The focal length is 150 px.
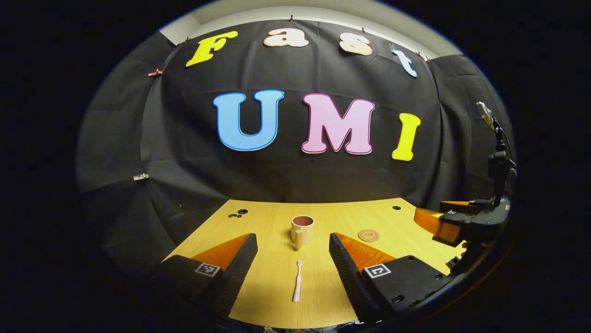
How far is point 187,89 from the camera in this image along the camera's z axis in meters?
0.516

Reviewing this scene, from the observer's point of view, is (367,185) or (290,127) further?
(367,185)

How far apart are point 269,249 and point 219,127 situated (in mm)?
612

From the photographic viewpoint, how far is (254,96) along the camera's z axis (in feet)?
1.841

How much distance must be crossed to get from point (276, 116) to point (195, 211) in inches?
29.01

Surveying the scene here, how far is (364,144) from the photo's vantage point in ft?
2.077

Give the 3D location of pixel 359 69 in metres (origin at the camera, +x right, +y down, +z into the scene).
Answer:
(0.318, -0.559, 0.507)

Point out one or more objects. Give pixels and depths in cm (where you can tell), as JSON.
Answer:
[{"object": "round brown coaster", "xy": [368, 235], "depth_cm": 47.0}, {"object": "white toothbrush", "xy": [297, 290]}, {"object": "beige cup", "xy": [302, 228], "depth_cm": 41.8}, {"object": "wooden desktop", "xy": [272, 222], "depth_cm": 59.1}]

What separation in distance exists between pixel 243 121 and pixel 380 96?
671 mm

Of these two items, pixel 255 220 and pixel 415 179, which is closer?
pixel 255 220

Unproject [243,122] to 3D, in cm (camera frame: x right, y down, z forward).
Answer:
(-22.9, -24.3, 60.2)

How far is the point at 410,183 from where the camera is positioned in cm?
72.7

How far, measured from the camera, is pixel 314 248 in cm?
42.7

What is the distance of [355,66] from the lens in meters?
0.502

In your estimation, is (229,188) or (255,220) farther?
(229,188)

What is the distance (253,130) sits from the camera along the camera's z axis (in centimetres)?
61.7

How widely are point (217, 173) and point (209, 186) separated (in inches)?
4.26

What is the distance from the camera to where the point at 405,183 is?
0.726 m
